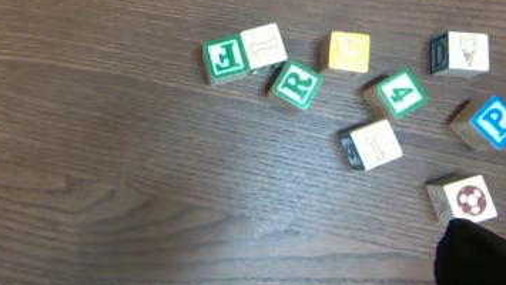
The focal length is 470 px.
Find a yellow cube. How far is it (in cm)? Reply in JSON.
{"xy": [348, 44], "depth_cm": 35.6}
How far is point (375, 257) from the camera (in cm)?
35.6
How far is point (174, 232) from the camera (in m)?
0.36
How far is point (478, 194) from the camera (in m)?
0.33
